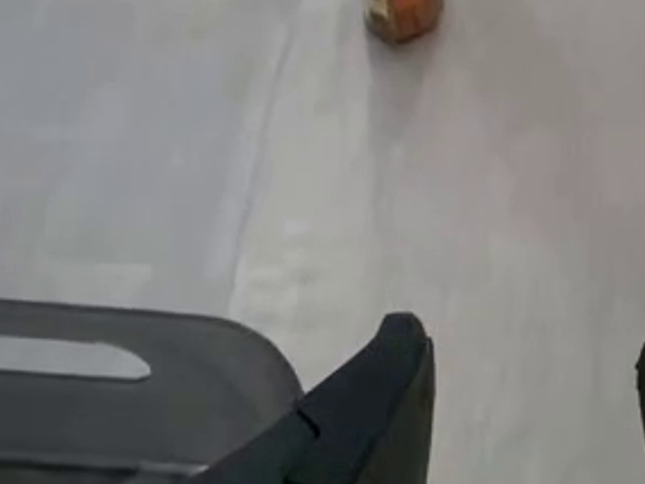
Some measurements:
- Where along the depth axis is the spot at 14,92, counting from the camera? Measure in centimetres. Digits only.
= 30.9
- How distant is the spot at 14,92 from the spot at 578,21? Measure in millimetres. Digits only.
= 233
